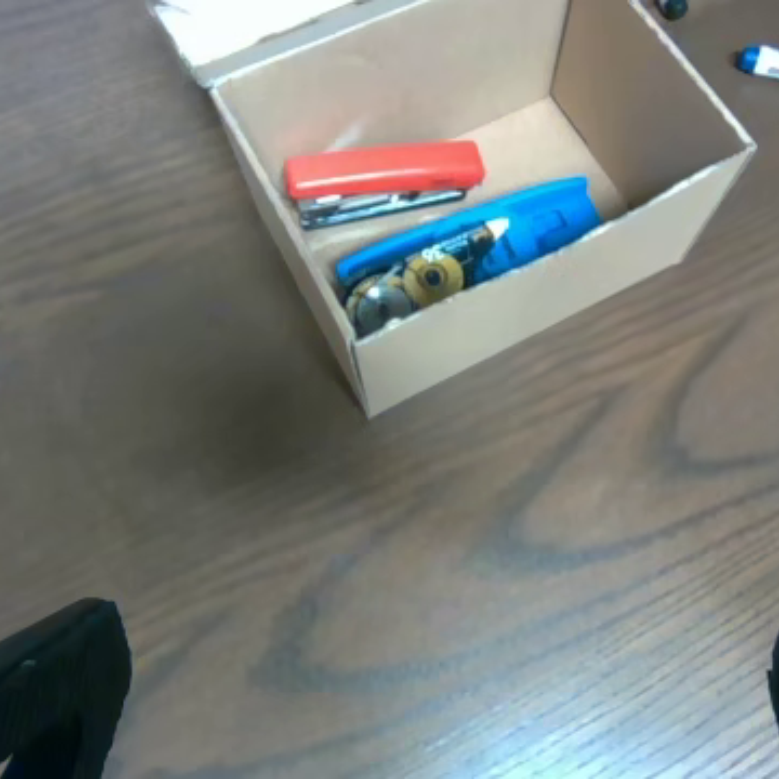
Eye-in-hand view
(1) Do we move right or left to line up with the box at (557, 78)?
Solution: right
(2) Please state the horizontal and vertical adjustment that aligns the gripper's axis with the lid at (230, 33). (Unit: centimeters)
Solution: 12.6 cm left, 8.0 cm up
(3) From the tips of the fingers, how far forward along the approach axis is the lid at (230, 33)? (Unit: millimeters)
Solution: 388 mm
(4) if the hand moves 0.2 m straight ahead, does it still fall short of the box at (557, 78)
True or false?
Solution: true
